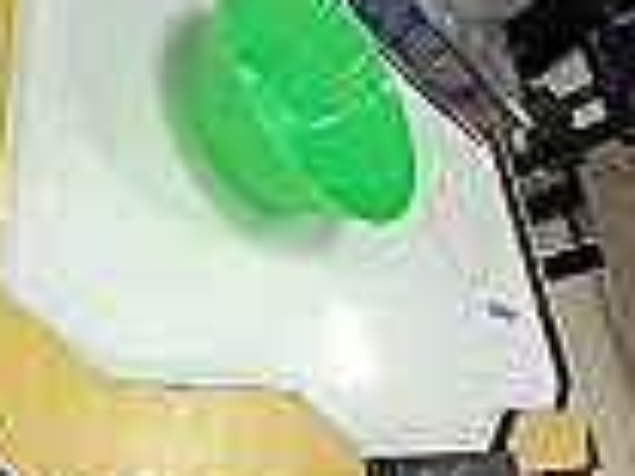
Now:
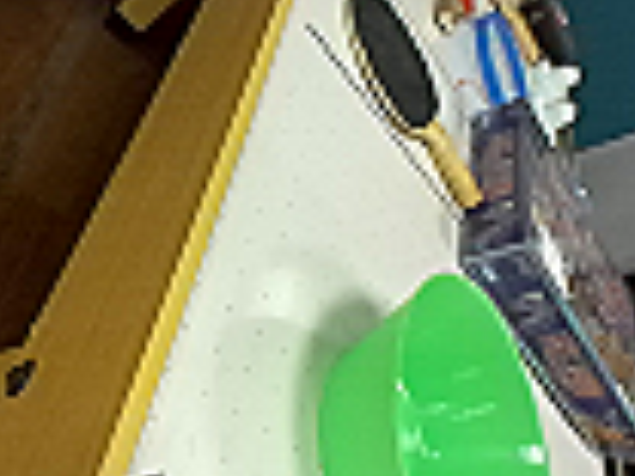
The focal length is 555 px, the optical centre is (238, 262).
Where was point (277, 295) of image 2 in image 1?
[117, 13]
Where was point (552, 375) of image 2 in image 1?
[426, 77]
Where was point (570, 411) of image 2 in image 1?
[447, 105]
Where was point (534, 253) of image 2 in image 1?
out of view
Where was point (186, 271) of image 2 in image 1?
out of view
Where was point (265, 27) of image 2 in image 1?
out of view
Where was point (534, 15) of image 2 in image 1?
out of view
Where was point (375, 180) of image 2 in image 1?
out of view
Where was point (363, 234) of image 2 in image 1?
out of view
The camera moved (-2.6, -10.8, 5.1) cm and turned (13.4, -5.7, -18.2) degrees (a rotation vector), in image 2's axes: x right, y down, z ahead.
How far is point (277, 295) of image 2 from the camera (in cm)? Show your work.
Match in image 1: (117, 13)
Lens distortion: small
Without the rotation = (117, 13) rotated by (-13.4, 5.7, 18.2) degrees = (237, 142)
Disparity in y = 142 − 295 = -153 px
Pixels from centre = 142 − 262 = -120 px
Depth = (focal length × move down − pixels from centre × move ahead) / disparity = (555 × (-10.8) − (-120) × 5.1) / (-153) = (-5994 − (-612)) / (-153) = -5382 / (-153) = 35.2 cm
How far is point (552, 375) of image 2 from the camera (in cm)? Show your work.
Match in image 1: (426, 77)
Lens distortion: small
Without the rotation = (426, 77) rotated by (-13.4, 5.7, 18.2) degrees = (510, 282)
Disparity in y = 282 − 375 = -93 px
Pixels from centre = 282 − 262 = 20 px
Depth = (focal length × move down − pixels from centre × move ahead) / disparity = (555 × (-10.8) − 20 × 5.1) / (-93) = (-5994 − 102) / (-93) = -6096 / (-93) = 65.5 cm
